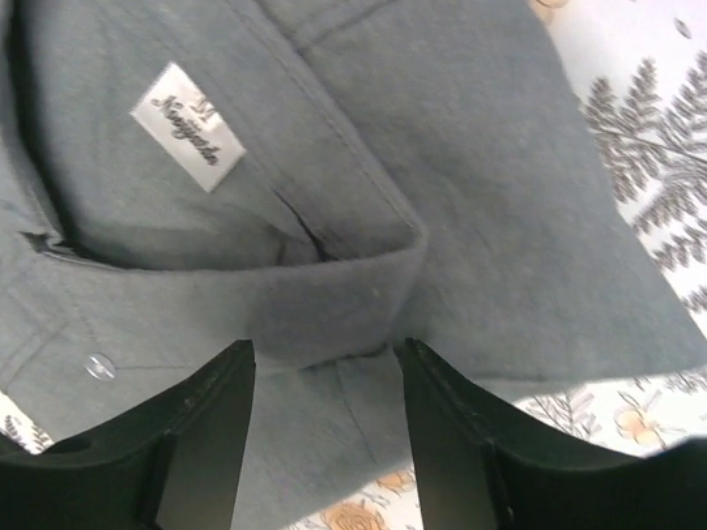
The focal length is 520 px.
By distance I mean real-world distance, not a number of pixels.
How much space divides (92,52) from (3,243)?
0.249 feet

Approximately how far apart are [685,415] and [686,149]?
0.316 feet

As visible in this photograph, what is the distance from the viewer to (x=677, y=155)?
15.6 centimetres

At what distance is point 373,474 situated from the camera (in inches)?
6.60

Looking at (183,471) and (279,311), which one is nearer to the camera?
(183,471)

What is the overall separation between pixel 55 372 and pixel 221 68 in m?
0.131

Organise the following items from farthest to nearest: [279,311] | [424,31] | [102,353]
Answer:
[102,353], [279,311], [424,31]

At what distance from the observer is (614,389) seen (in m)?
0.188

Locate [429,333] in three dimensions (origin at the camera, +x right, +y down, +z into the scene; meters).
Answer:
(0.022, 0.020, 0.151)

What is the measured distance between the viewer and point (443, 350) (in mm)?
153

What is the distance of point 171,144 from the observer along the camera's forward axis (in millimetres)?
153

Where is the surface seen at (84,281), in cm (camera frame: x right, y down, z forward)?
(-8.4, 0.5, 15.7)

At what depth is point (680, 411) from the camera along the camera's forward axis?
7.33 inches

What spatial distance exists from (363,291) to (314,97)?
0.053 metres

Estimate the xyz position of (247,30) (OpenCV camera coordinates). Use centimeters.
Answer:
(-2.7, -5.9, 13.0)

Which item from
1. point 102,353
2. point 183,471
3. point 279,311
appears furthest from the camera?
point 102,353

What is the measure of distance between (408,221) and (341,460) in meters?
0.085

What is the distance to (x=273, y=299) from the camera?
0.149 m

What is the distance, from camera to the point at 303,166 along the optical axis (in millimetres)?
139

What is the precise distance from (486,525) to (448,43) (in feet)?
0.342

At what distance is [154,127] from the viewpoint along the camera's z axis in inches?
5.99

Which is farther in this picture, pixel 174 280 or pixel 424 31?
pixel 174 280

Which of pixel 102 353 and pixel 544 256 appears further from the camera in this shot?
pixel 102 353
